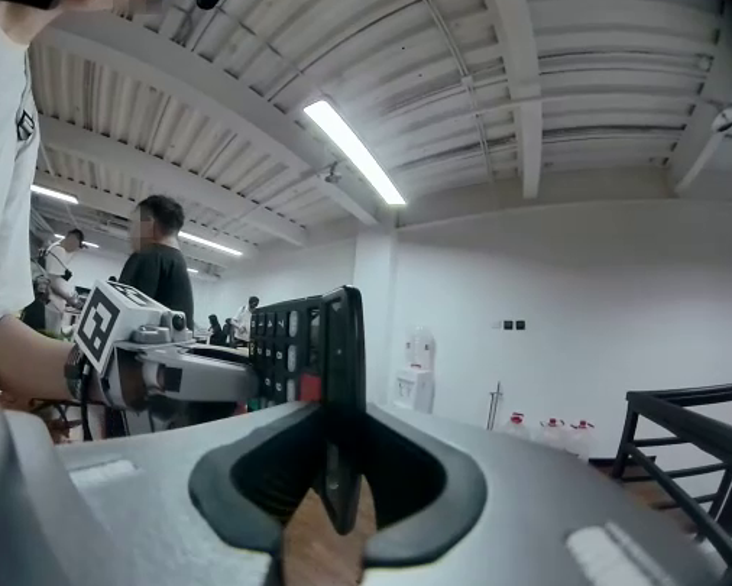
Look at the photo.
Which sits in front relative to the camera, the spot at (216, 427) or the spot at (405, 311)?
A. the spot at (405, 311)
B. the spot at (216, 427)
B.
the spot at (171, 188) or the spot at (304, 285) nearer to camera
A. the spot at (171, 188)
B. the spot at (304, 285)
A.
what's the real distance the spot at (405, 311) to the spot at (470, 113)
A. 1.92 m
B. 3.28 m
A.
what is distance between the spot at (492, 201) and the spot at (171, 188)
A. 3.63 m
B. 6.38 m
A.
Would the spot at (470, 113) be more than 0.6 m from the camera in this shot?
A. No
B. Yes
B.
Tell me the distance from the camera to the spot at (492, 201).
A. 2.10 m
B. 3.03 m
A.
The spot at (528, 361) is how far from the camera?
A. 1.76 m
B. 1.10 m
A.
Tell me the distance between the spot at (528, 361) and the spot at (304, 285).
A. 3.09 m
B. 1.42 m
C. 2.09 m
A.
